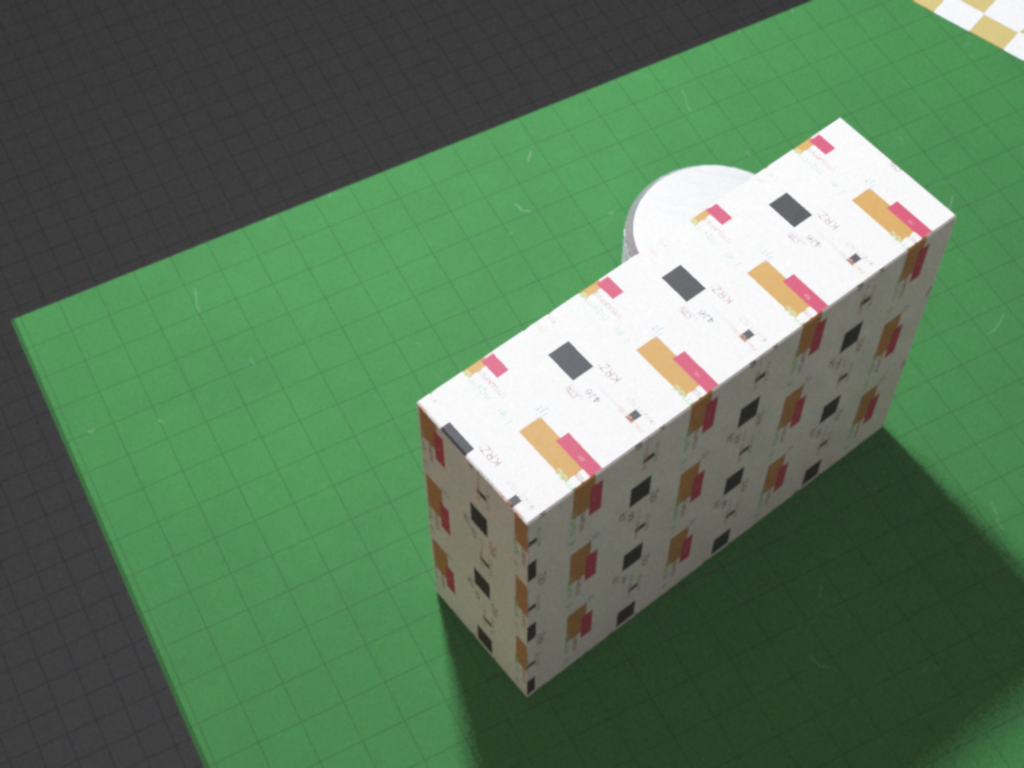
Q1. Looking at this photo, is the point at <557, 291> or the point at <522, 488> farther from where the picture was taken? Tell me briefly.
A1. The point at <557, 291>, by depth.

Q2. How far is the point at <876, 338> from the point at <522, 488>? Roughly is fine. Tell me briefly.
A2. ~7 in

Q3. What's the depth of the point at <611, 617> in this frame? Roughly is fine. Tell me briefly.
A3. Roughly 28 in.

Q4. Tell me if the box near <675, 401> is nearer to the camera than 10 in. Reply YES or NO.
A4. NO

Q5. Is the point at <107, 648> more distant from the camera than 100 in? Reply YES or NO.
A5. NO

